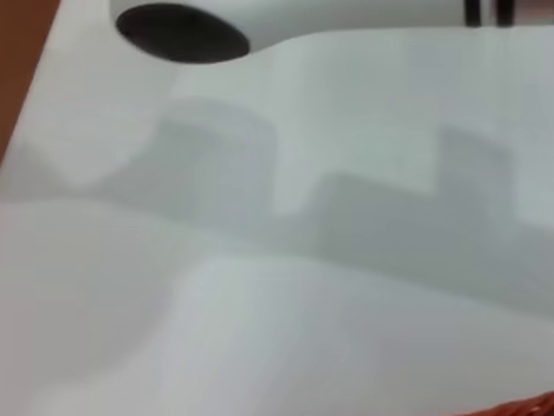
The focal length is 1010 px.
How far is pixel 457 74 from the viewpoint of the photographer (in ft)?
2.053

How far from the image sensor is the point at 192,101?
55.1cm

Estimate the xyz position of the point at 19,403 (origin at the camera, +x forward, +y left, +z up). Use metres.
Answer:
(0.433, 0.106, -0.081)

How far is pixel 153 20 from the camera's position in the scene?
1.127 feet

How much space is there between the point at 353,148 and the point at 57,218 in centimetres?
16.9

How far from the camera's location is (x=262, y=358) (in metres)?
0.476

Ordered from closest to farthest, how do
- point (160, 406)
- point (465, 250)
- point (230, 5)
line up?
point (230, 5) → point (160, 406) → point (465, 250)

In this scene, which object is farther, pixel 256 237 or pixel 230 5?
pixel 256 237

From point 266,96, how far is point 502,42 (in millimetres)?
183

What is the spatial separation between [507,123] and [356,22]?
0.297 metres

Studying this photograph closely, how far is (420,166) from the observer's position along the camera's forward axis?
1.878 ft

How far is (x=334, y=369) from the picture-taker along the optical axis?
0.483m

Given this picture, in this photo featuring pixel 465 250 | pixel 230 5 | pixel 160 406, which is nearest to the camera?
pixel 230 5

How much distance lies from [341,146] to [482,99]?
11.2 cm

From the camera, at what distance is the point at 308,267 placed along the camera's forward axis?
1.680 ft

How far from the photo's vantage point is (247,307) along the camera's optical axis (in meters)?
0.489

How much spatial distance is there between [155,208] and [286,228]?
0.067m

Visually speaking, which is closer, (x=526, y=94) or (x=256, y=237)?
(x=256, y=237)

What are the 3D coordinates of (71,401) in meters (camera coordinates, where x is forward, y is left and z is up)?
(0.440, 0.086, -0.081)

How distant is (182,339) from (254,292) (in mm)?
45

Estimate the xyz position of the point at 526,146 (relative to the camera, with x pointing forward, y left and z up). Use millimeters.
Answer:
(607, -151, 37)

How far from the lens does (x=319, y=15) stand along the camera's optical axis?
1.106 ft
